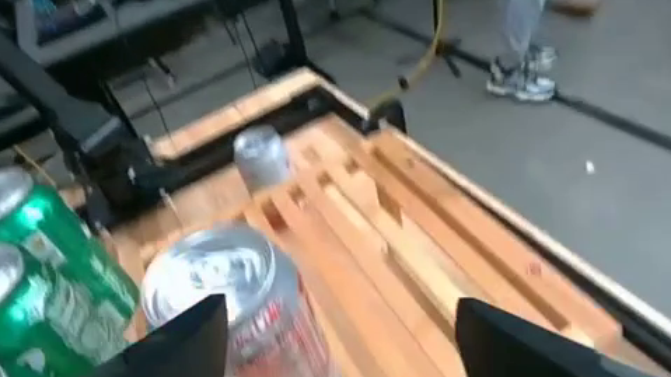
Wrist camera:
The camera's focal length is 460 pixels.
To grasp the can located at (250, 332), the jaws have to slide left.
